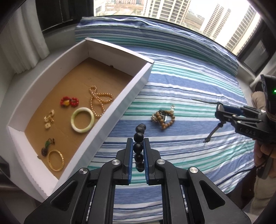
Q1. Which one is more distant from the lens: the spot at [113, 105] or the bedspread located at [181, 89]?
A1. the bedspread located at [181, 89]

Q2. How much farther off is the spot at [106, 48] than the spot at [59, 123]?
A2. roughly 4.8 cm

Q3. Give the depth of the spot at [226, 126] relative to the camera.
A3. roughly 35.7 cm

Q4. Camera-wise, the spot at [163, 119] or the spot at [143, 25], which is closer?
A4. the spot at [163, 119]

Q5. camera to the spot at [179, 113] distance pls
A5. roughly 34.5 cm

